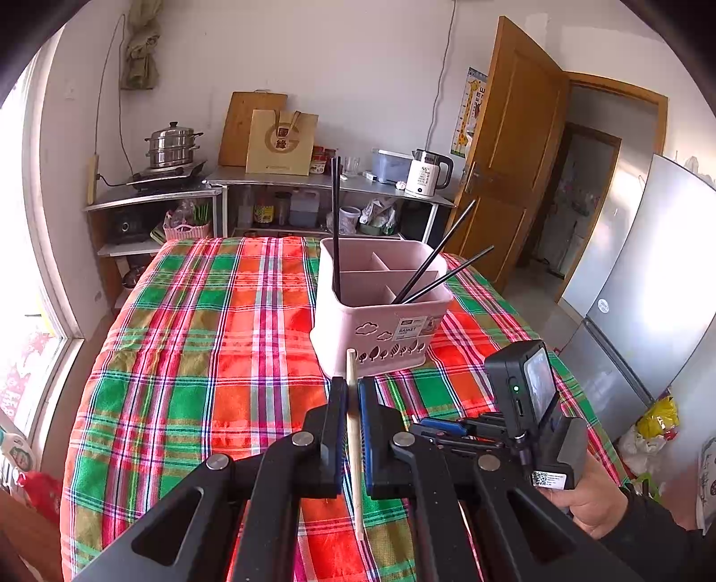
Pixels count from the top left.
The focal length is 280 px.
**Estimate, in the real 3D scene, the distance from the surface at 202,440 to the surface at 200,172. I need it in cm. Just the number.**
147.8

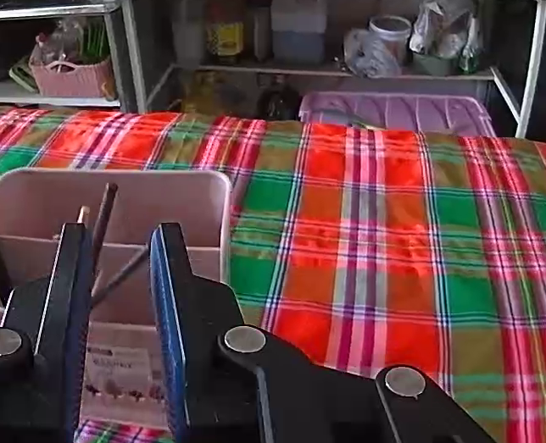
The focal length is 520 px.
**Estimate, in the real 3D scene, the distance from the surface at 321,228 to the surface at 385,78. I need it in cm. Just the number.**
106.6

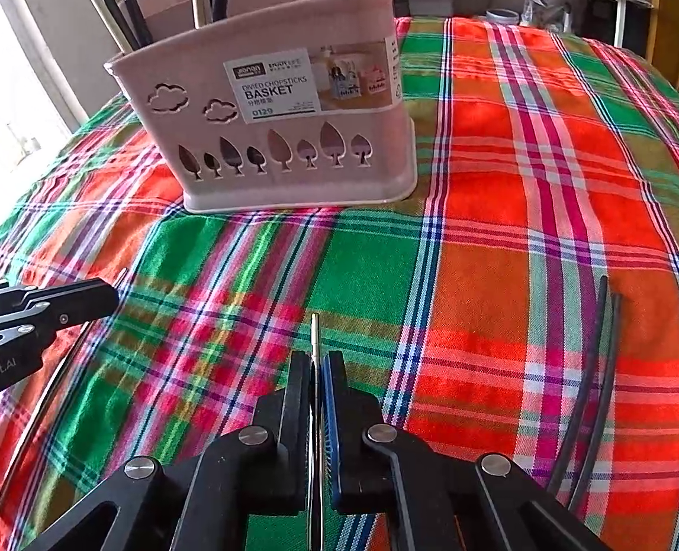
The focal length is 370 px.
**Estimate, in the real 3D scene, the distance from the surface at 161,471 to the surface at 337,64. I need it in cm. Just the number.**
15.2

